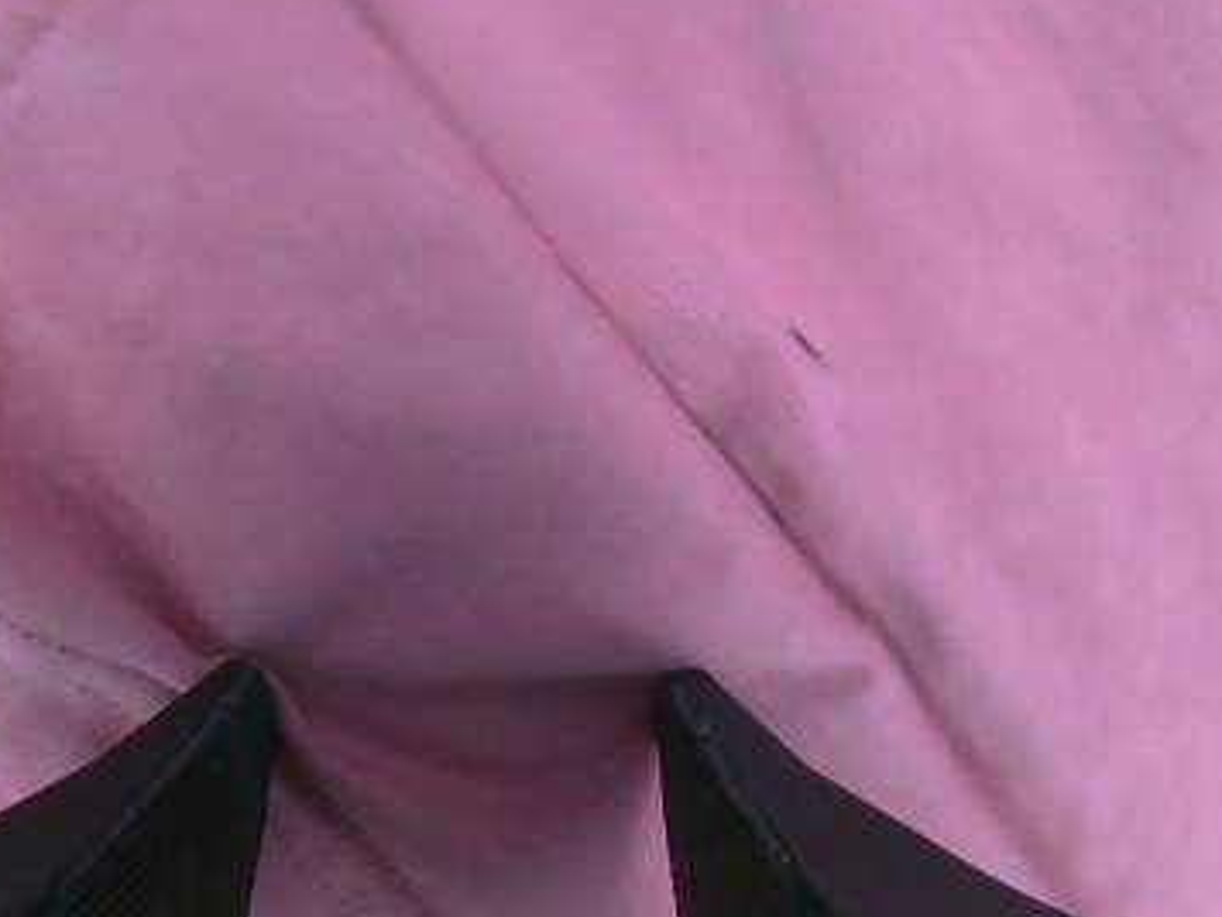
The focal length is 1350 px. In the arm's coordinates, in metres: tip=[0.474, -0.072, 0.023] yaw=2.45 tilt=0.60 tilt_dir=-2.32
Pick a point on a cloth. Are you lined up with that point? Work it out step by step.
Cloth: at (471, 204)
Spot straight below the gripper: (456, 690)
Error right in the image ≈ 0.003 m
Error up in the image ≈ 0.053 m
Image right, in the arm's axes = (cos(yaw), sin(yaw)) = (cos(2.45), sin(2.45)) = (-0.770, 0.638)
Image up, in the arm's axes = (-sin(yaw), cos(yaw)) = (-0.638, -0.770)
Move = error right × image right + error up × image up = 0.003 × (-0.770, 0.638) + 0.053 × (-0.638, -0.770) = (-0.036, -0.039) m
New position = tip + move = (0.474, -0.072) + (-0.036, -0.039) = (0.438, -0.111) m
Length of the move = √((-0.036)² + (-0.039)²) = 0.053 m
Lined up (within 0.02 m)? 0.053 ≥ 0.02, so no
